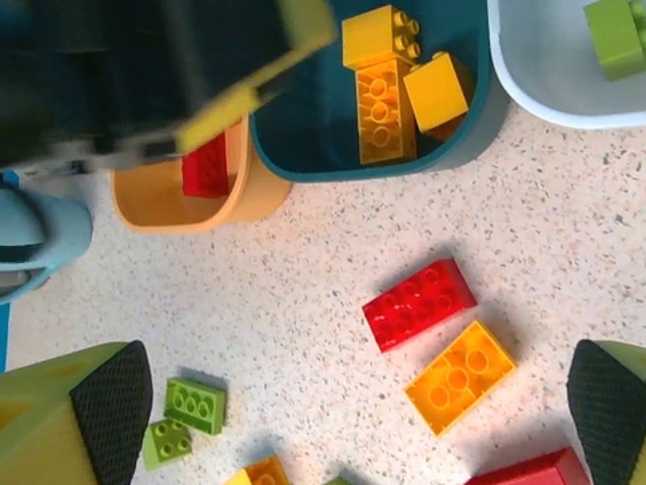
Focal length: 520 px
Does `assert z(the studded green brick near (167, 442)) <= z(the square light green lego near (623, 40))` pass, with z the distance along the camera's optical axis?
No.
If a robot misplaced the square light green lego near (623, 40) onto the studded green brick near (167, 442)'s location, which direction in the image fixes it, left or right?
Right.
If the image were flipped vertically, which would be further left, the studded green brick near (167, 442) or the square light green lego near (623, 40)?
The studded green brick.
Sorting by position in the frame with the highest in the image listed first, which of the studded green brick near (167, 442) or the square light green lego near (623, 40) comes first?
The square light green lego.
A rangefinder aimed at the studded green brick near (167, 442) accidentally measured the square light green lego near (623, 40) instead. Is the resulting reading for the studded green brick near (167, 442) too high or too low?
Too low.
